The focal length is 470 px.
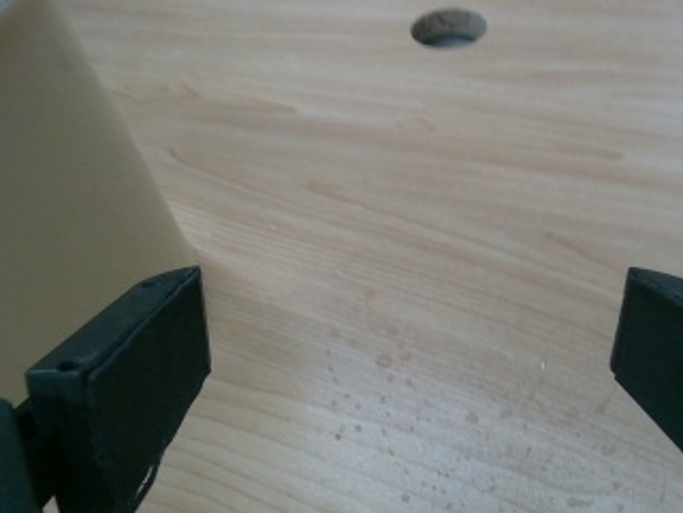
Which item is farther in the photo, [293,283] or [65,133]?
[293,283]

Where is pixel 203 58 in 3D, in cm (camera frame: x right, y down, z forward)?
(-9.5, -13.7, 32.7)

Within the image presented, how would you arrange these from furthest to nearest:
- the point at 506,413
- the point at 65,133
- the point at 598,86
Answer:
the point at 598,86 > the point at 506,413 > the point at 65,133

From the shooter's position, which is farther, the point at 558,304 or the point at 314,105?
the point at 314,105

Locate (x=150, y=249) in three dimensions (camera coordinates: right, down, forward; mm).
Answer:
(-73, -3, 181)

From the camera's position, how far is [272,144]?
26.0 cm

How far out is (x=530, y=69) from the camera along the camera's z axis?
0.263 m

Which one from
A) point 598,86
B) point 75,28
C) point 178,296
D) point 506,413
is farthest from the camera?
point 75,28

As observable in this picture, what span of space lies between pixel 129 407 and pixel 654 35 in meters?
0.329

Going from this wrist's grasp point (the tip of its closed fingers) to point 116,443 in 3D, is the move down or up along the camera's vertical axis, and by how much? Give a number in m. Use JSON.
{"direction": "down", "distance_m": 0.019}

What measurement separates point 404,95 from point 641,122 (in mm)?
125

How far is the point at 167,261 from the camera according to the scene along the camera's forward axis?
7.61 inches

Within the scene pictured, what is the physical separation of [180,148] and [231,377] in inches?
5.87

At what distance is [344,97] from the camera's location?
0.275m

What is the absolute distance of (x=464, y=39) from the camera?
29.6 centimetres

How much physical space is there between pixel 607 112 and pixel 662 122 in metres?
0.026

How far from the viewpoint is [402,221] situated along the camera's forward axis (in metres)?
0.213

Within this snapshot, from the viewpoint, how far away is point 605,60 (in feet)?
0.843

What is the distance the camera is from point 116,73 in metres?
0.334

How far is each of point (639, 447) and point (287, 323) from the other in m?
0.133

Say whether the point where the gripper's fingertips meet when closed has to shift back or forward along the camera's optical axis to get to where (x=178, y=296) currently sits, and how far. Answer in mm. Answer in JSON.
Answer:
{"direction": "back", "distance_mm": 26}

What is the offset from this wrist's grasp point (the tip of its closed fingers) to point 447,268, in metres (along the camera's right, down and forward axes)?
(0.030, -0.002, 0.083)

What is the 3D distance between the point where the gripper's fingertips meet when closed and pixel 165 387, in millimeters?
57

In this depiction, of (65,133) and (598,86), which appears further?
(598,86)

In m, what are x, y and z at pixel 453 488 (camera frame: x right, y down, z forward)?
(0.036, 0.075, 0.147)

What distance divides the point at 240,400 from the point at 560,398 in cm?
11.6

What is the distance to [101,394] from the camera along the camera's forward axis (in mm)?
63
